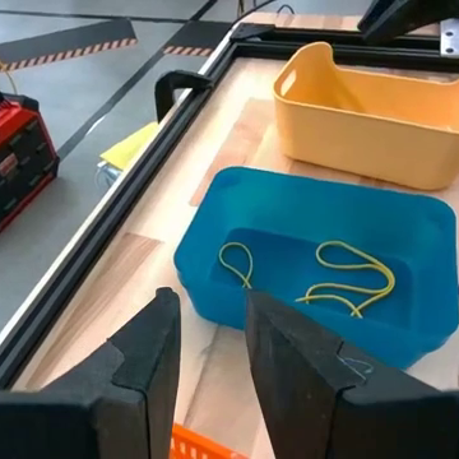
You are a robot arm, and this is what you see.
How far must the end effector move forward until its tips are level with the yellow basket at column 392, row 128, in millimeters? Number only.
281

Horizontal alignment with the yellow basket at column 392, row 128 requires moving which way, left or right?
right

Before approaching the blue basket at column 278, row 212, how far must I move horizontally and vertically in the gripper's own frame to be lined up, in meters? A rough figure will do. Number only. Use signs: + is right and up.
(0.08, -0.05)

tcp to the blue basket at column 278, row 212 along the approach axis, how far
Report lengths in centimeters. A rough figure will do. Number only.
26

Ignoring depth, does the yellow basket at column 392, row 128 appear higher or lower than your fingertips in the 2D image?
higher

